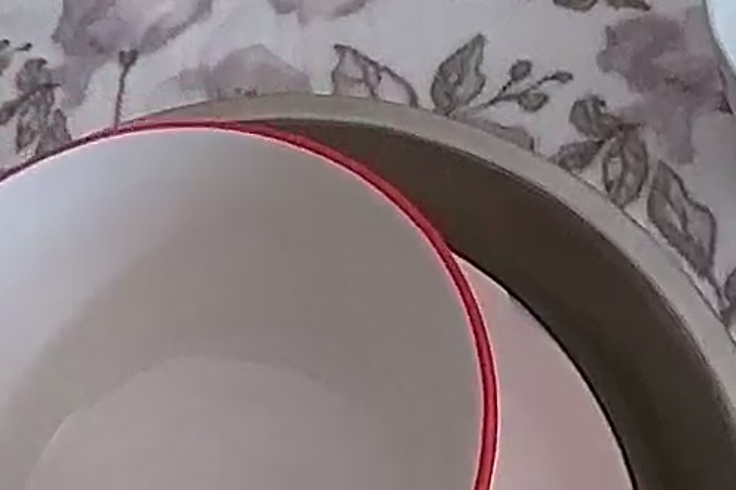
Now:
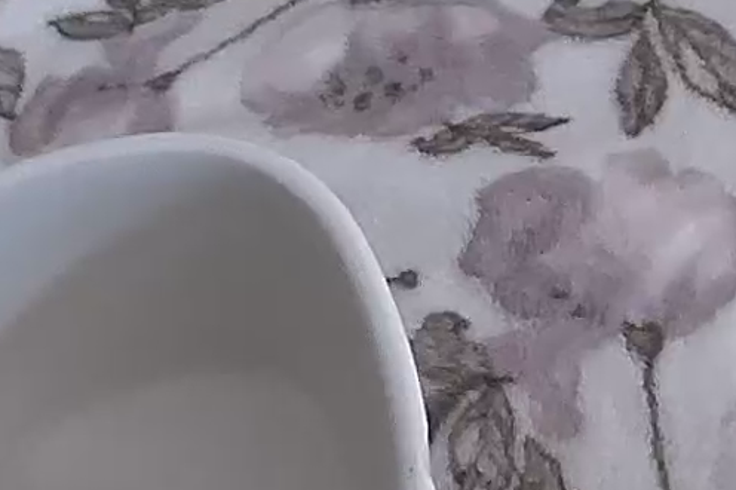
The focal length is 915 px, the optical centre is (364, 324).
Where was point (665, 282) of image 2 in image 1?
[145, 29]
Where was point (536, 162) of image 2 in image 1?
out of view
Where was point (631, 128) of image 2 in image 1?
out of view
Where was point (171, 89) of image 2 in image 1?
out of view
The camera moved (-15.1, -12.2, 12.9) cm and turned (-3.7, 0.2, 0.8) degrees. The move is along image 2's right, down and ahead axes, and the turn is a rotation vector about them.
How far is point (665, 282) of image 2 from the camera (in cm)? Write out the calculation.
Match in image 1: (145, 29)
Lens distortion: too large to triangulate
Depth ≈ 19.2 cm
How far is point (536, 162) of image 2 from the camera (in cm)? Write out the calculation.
Match in image 1: out of view, so can't triangulate
Depth ≈ 21.0 cm
